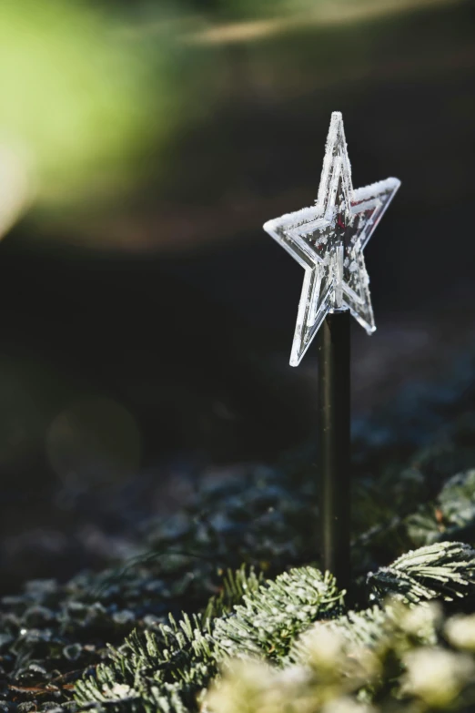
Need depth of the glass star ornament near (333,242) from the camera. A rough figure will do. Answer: 44 centimeters
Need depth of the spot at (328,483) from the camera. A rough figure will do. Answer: 45 centimeters
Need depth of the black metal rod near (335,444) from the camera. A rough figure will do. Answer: 44 centimeters
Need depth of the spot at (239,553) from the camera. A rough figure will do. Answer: 57 centimeters
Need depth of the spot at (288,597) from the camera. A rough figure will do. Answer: 43 centimeters
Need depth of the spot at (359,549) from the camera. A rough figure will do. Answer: 54 centimeters
